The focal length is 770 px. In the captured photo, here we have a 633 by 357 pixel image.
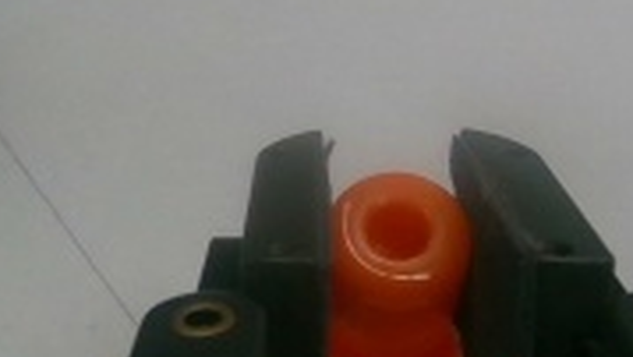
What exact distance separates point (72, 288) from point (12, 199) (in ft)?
0.120

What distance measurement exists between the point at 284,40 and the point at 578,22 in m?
0.083

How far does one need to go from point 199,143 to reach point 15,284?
5.6cm

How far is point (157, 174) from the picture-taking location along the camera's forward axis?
0.639ft

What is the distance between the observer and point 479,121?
192mm

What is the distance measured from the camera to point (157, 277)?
17.3 cm

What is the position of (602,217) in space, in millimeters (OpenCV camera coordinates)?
(62, 8, 166)

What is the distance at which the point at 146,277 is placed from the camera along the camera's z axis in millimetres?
174

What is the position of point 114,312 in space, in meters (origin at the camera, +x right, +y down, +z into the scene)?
(-0.044, 0.029, 0.169)

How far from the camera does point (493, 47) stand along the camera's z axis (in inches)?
8.25

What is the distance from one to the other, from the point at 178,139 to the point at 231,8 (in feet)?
0.188

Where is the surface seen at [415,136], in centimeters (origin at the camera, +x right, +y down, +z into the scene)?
(2.5, -1.1, 19.1)

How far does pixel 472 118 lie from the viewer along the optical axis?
0.193 meters

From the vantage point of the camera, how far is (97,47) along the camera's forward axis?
0.234 meters

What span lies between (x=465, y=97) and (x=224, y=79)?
6.7 centimetres

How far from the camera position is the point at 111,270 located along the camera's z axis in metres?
0.177

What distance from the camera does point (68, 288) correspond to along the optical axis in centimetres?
17.5
